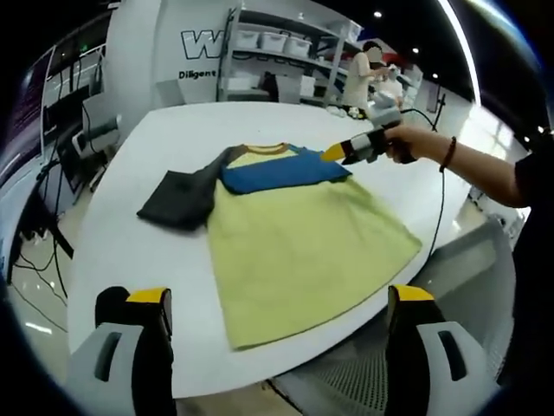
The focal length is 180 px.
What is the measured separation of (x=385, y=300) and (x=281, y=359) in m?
0.16

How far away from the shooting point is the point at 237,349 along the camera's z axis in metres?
0.14

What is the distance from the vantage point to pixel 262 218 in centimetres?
28.3

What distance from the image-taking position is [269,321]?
17.0 centimetres

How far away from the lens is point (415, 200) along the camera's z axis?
0.43 meters

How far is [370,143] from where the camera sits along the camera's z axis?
0.30m

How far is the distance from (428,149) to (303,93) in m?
2.52

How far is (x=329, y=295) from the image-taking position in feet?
0.67

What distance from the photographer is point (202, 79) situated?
1916 mm

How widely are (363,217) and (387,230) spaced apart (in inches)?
2.20

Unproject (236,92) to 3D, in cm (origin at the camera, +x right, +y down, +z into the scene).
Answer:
(-51.5, -133.9, 178.0)

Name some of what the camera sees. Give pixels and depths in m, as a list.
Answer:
- shirt [303, 234]: 0.274 m

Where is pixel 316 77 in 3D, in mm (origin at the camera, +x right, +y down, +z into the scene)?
(617, -2287, 2589)

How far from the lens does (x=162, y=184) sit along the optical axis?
0.30 metres

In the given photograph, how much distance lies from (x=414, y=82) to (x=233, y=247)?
206.89 inches

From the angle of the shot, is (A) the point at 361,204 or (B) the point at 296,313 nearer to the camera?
(B) the point at 296,313

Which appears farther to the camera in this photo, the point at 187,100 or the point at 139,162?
the point at 187,100

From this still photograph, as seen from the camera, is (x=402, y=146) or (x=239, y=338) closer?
(x=239, y=338)
